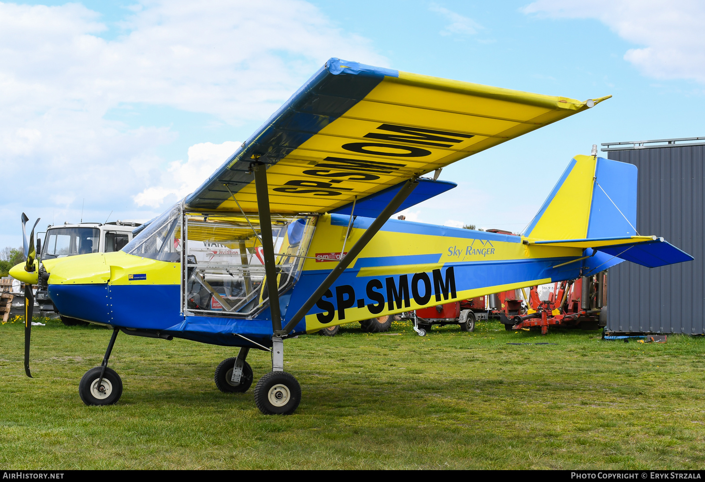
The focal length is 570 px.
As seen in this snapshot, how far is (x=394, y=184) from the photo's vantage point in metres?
6.16

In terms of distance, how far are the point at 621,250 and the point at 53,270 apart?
7.53 meters

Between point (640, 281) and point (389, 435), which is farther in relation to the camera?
point (640, 281)

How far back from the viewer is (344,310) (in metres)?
7.20

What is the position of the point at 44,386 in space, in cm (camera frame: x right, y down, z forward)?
(-419, 198, 781)

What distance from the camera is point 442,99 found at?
3.92 metres

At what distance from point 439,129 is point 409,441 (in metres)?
2.69

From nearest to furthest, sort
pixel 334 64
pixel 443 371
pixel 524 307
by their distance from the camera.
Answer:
pixel 334 64, pixel 443 371, pixel 524 307

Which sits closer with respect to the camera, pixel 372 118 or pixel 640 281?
pixel 372 118

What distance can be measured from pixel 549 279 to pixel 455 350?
213 inches

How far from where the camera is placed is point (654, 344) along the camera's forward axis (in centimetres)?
1364

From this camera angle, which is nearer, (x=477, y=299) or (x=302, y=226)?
(x=302, y=226)

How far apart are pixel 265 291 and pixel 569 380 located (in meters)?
5.05

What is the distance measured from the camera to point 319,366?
10.5 metres

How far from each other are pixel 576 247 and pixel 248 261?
16.1 feet

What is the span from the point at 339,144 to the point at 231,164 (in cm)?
127

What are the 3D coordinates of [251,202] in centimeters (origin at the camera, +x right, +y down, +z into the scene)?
(-124, -48, 707)

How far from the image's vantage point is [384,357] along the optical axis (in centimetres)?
1226

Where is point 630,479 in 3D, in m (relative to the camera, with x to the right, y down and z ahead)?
(1.88, 1.61, 3.88)

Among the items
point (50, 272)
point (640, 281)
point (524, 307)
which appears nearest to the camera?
point (50, 272)

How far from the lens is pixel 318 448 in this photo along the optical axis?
473cm

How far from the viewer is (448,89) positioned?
3.78 m

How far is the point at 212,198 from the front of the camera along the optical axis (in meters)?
6.69
